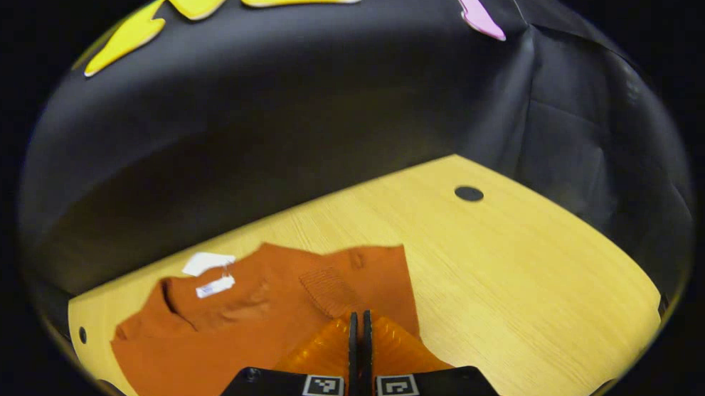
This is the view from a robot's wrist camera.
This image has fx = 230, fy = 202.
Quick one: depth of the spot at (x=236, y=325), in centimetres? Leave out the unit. 17.7
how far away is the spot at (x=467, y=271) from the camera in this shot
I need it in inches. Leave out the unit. 8.5
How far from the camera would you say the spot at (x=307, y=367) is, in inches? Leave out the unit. 2.7
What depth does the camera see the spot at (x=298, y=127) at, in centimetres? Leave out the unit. 25.5
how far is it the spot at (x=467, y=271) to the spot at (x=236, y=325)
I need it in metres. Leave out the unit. 0.258
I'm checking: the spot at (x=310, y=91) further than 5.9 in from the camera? yep
